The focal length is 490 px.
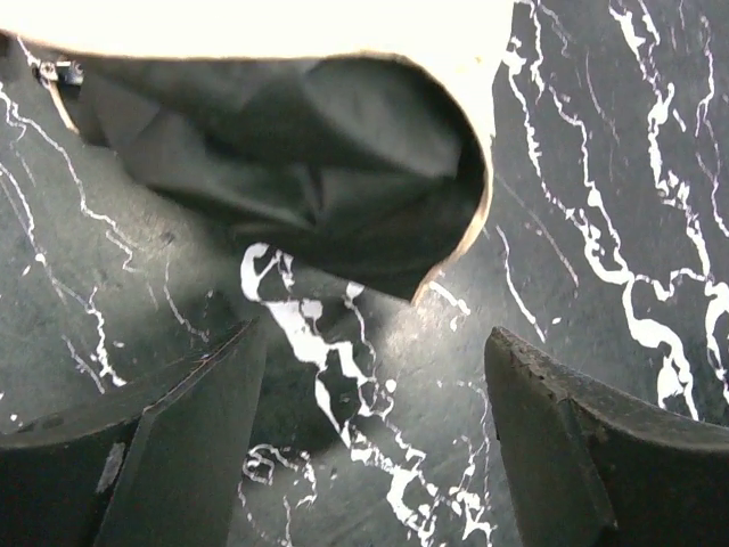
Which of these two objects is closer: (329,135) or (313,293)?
(329,135)

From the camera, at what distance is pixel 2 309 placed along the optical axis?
0.15m

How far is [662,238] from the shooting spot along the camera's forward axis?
8.97 inches

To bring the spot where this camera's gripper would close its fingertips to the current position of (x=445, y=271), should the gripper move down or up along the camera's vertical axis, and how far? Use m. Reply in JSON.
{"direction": "up", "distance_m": 0.020}

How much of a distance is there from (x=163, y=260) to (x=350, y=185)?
119 mm

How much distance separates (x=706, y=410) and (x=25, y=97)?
0.31 metres

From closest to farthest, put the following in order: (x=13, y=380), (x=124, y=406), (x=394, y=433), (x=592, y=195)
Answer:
(x=124, y=406) < (x=13, y=380) < (x=394, y=433) < (x=592, y=195)

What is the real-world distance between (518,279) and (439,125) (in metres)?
0.15

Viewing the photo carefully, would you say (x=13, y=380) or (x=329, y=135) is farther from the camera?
(x=13, y=380)

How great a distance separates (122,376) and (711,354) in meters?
0.26

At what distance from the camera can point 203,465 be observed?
0.10 meters

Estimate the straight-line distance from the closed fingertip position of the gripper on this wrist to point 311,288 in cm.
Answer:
4.1

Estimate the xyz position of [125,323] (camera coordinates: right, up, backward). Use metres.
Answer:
(-0.079, -0.016, -0.165)

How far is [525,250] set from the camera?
0.679 ft

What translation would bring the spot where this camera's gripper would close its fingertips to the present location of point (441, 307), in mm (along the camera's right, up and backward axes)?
(29, 6, -47)

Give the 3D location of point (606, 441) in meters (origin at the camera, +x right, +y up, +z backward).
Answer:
(0.035, -0.024, -0.069)

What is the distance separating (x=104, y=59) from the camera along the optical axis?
0.186ft

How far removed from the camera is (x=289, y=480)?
18.0 cm

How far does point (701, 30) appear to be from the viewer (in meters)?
0.23

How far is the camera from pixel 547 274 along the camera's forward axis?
0.21m

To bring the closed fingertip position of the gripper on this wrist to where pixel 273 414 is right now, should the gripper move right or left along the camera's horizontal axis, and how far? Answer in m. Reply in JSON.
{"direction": "left", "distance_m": 0.035}

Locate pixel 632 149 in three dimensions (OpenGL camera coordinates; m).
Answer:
(0.124, 0.057, -0.222)

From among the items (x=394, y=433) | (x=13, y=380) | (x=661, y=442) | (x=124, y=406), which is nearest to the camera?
(x=661, y=442)

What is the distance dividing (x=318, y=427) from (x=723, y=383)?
0.21 metres

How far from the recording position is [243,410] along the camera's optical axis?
0.13 metres

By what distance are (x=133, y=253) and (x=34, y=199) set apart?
0.108 feet
